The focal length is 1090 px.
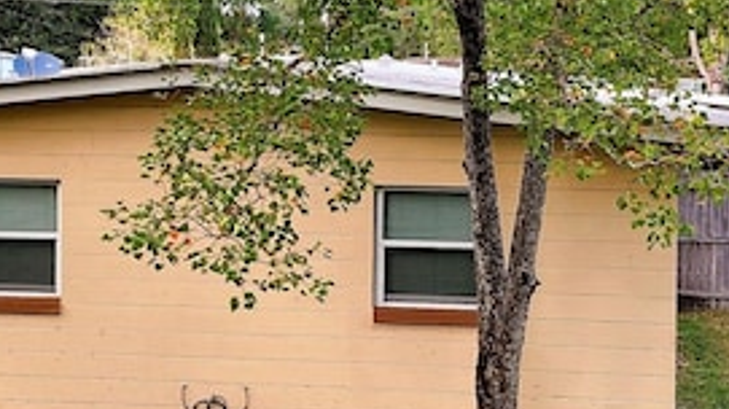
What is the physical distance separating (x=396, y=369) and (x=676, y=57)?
10.8 feet

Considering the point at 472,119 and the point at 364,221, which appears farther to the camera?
the point at 364,221

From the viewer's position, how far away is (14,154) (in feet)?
26.1

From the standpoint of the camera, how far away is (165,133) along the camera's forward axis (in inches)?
223

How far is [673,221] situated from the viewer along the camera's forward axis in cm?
585

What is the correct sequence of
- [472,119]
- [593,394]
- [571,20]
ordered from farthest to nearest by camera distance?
1. [593,394]
2. [472,119]
3. [571,20]

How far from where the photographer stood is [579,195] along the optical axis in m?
7.37

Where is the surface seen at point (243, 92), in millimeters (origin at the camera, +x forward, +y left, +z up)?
(5504, 609, 567)

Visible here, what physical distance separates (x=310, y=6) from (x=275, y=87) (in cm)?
47

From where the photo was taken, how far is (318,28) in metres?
5.34

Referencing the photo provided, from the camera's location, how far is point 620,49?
4.90 m

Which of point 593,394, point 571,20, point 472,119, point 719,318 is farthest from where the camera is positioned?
point 719,318

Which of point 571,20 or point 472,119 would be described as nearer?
point 571,20

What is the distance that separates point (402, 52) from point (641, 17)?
125 cm

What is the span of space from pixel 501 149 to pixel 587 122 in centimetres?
254

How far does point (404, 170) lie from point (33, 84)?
2624mm

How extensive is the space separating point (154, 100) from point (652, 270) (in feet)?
12.0

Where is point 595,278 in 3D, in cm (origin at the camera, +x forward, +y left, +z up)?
(740, -158, -50)

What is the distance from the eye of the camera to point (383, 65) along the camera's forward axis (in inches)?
448

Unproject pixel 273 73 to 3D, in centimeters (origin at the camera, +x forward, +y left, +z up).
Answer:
(544, 46, 66)

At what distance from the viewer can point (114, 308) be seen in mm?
8001

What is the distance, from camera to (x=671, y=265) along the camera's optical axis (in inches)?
285
